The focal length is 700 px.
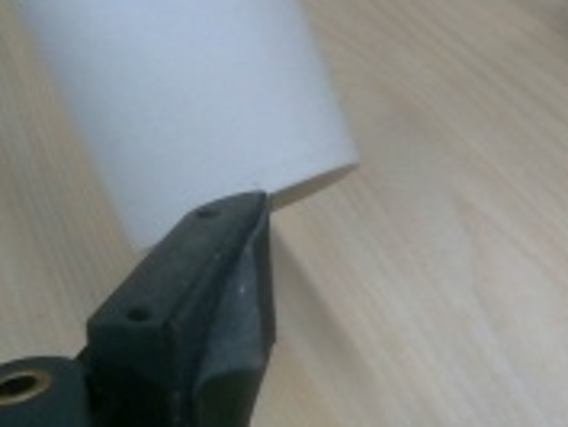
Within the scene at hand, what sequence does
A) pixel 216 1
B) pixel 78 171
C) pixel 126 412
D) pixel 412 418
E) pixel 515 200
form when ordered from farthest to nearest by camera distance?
pixel 78 171, pixel 515 200, pixel 412 418, pixel 216 1, pixel 126 412

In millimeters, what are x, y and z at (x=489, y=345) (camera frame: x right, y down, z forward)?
(56, 36, 185)

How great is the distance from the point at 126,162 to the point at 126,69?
0.060ft

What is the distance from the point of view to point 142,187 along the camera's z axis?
14.4 cm

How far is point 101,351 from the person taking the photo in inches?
2.80

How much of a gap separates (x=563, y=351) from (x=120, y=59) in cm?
13.0

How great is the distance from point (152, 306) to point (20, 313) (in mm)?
170

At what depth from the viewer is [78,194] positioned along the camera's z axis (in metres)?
0.258

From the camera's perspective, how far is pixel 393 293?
203 millimetres

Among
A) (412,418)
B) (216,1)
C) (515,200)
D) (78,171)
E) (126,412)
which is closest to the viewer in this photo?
(126,412)

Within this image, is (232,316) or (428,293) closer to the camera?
(232,316)

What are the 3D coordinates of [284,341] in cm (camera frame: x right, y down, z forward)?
(0.1, 3.6, 20.2)

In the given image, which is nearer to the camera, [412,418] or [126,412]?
[126,412]

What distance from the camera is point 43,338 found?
0.220m

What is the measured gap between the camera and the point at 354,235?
0.220m

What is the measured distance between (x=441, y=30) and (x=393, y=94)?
4.1 centimetres

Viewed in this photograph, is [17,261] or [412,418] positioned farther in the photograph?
[17,261]

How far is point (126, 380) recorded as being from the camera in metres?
0.071

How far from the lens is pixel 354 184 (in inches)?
9.20

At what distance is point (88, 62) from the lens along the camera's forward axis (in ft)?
0.468

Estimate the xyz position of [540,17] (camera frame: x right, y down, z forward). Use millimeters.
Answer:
(104, -80, 267)

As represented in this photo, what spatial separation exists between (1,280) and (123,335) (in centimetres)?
18.4

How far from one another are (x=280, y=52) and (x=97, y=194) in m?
0.132
